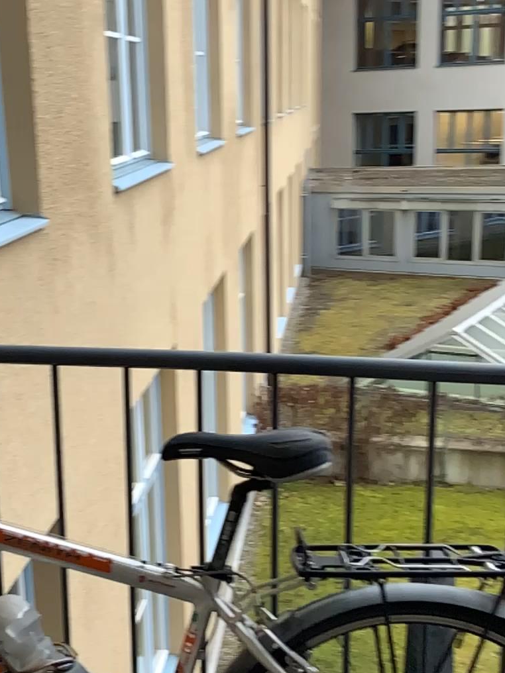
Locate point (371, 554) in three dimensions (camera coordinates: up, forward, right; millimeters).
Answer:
(-365, 1769, 198)

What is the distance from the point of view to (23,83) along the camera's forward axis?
444 centimetres

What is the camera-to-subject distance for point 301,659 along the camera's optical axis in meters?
1.82

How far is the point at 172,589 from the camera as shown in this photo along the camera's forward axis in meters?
1.63

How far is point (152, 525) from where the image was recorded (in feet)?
5.93

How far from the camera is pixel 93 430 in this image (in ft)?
5.95

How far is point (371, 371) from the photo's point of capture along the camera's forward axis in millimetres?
1708

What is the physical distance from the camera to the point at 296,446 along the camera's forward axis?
1620mm

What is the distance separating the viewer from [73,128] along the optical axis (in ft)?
15.9

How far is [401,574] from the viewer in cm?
172
